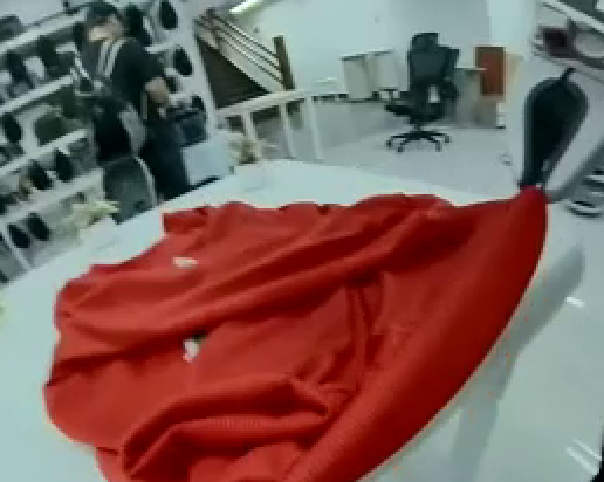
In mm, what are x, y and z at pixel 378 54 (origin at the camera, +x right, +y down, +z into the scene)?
(1207, -2908, 5592)

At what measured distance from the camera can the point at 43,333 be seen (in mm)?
342

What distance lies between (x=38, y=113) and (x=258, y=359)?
321.9 cm

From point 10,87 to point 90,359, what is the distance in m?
3.134

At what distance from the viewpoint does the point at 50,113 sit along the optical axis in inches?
96.66

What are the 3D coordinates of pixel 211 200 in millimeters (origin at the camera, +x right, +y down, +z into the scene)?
(-159, -78, 640)

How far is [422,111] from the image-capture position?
3585mm

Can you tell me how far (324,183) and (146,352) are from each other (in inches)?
16.56

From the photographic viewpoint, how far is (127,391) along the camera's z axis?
0.694 feet

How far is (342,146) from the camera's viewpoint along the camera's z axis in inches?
172.23

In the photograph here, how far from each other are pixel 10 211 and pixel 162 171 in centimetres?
162.4

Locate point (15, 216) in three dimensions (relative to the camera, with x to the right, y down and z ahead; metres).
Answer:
(-2.230, -0.342, 2.333)

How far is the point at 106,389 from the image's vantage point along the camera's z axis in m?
0.216

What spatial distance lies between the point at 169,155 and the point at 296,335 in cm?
190.2

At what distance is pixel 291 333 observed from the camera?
0.236 metres

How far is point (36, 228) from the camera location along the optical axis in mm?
2447

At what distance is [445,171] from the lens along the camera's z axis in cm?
323.1
